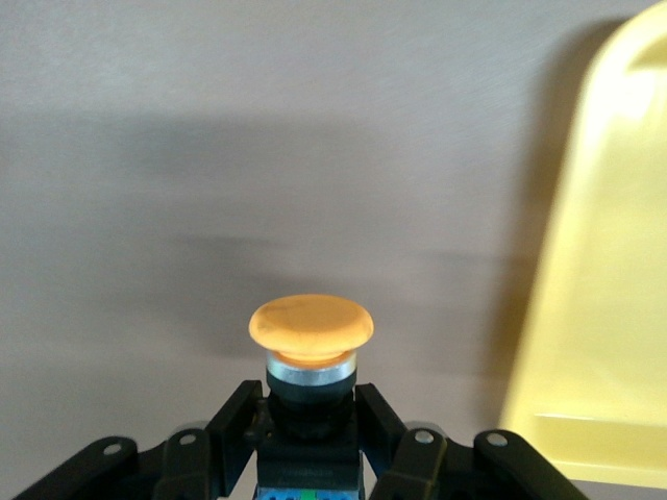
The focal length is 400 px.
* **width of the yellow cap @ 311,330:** 3.8 centimetres
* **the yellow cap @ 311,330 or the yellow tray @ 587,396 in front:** The yellow cap
